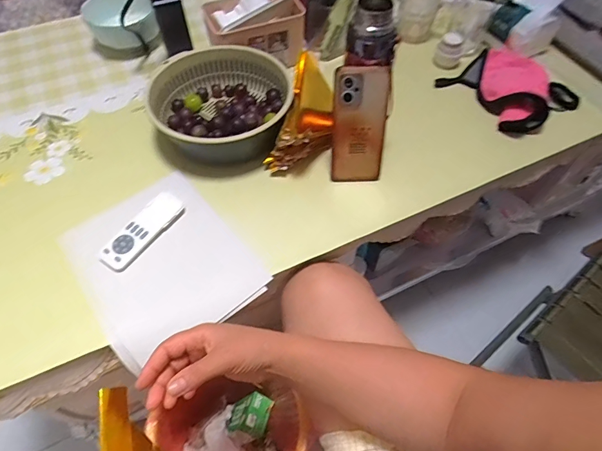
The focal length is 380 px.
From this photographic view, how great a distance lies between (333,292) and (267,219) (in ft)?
0.602

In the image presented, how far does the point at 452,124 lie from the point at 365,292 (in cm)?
40.9

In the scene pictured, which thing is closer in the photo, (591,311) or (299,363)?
(299,363)

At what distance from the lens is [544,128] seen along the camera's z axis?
0.624 metres

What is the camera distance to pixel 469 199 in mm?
600

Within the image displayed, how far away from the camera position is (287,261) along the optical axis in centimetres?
65.7

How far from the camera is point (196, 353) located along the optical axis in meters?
0.410

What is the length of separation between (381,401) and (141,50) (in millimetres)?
773

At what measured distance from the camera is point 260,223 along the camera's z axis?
63.0 cm

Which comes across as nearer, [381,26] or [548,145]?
[381,26]

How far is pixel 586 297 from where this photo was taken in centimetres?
73.6

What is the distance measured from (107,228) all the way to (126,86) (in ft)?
1.115

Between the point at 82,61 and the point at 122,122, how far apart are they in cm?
23.9

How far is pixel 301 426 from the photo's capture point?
0.605m

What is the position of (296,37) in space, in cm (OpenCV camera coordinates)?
(-0.9, -34.5, 70.6)

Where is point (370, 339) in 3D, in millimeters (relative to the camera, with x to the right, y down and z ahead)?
(91, 148, 500)

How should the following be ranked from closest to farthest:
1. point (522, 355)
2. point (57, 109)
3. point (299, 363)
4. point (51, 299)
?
point (299, 363) < point (51, 299) < point (57, 109) < point (522, 355)

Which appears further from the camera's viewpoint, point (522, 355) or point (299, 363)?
point (522, 355)

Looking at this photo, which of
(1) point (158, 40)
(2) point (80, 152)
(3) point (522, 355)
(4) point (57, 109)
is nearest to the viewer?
(2) point (80, 152)

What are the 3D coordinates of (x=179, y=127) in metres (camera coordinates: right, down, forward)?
(-0.197, -0.159, 0.625)

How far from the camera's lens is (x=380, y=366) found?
0.393 m

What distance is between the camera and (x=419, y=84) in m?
0.719

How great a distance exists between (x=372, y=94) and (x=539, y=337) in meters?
0.532
